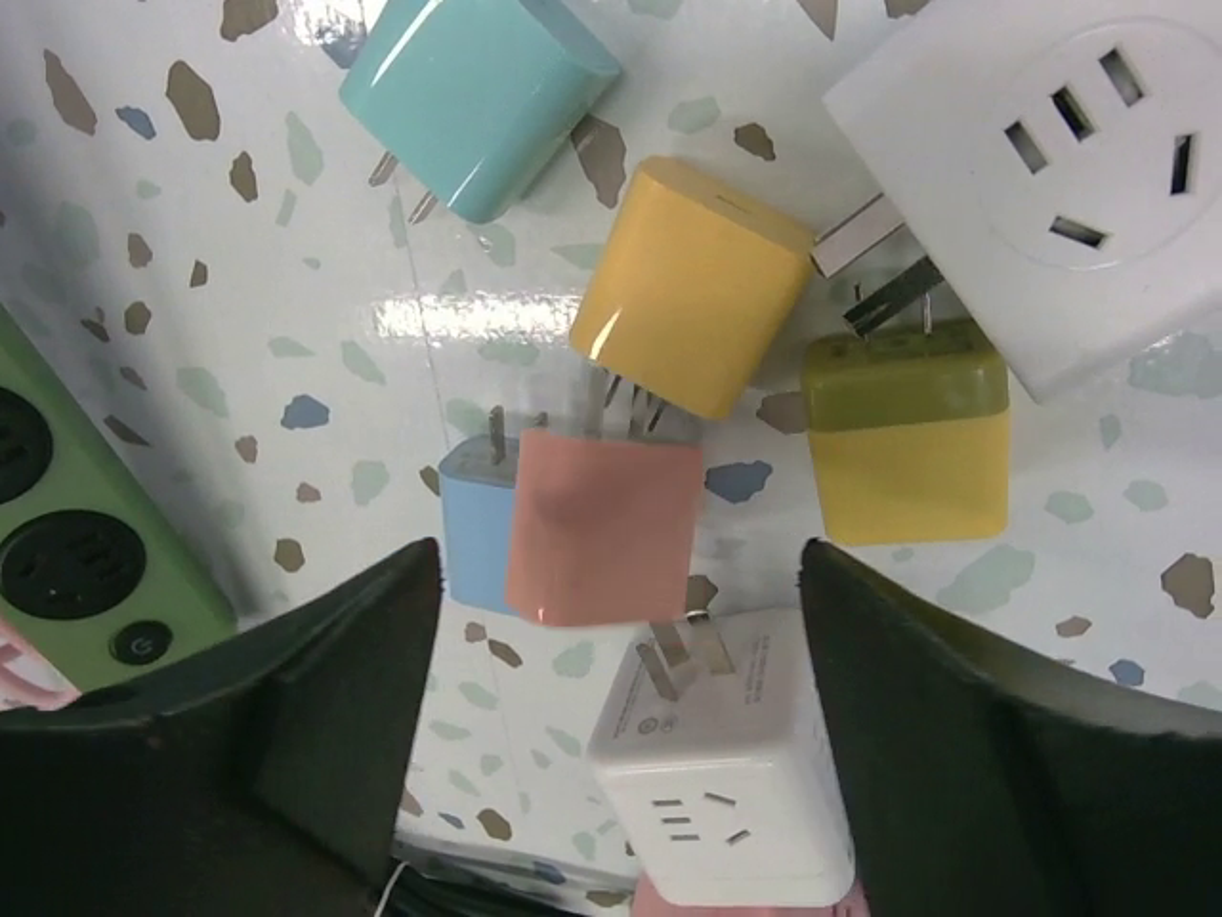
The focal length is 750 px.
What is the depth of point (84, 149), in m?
0.21
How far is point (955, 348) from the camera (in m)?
0.15
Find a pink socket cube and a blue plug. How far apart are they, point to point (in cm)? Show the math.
Pink socket cube: pixel (604, 507), depth ~ 17.8 cm
Blue plug: pixel (472, 90), depth ~ 14.8 cm
Gap across the image ~ 8.8 cm
Depth gap = 17.8 - 14.8 = 3.0 cm
Total distance = sqrt(gap across the image**2 + depth gap**2) = sqrt(8.8**2 + 3.0**2) = 9.3 cm
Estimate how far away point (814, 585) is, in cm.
13.9
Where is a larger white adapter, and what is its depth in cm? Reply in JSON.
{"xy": [1041, 134], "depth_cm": 9.9}
